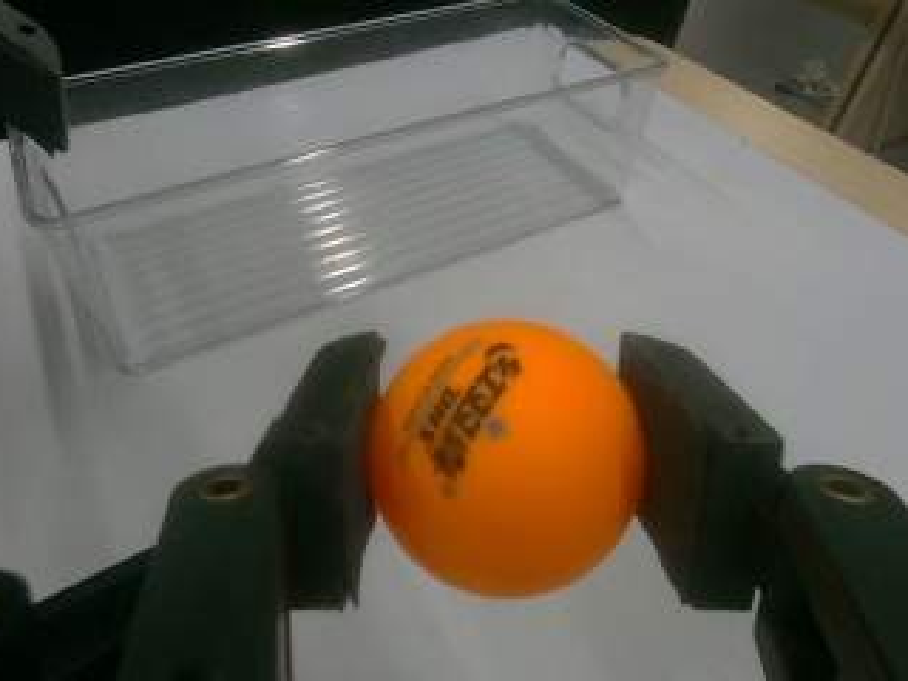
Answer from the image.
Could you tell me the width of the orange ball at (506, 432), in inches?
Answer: 1.4 inches
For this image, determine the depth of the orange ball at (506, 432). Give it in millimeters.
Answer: 74 millimeters
